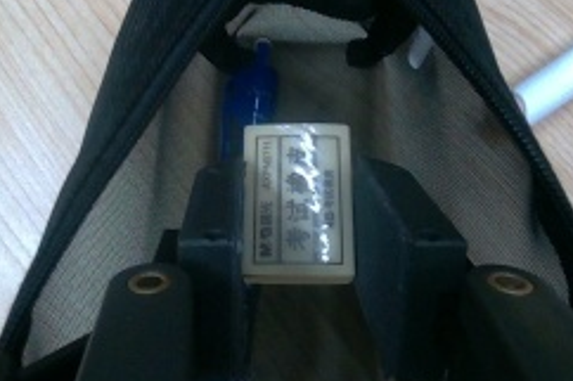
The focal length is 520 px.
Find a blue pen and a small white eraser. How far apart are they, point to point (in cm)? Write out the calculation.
Blue pen: pixel (249, 91), depth ≈ 15.8 cm
Small white eraser: pixel (299, 171), depth ≈ 10.5 cm
Difference in the image plane ≈ 2.7 cm
Depth difference = 15.8 - 10.5 = 5.3 cm
Straight-line distance = √(difference in the image plane² + depth difference²) = √(2.7² + 5.3²) = 5.9 cm
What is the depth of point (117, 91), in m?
0.095
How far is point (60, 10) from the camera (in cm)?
17.8
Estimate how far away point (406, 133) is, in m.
0.159
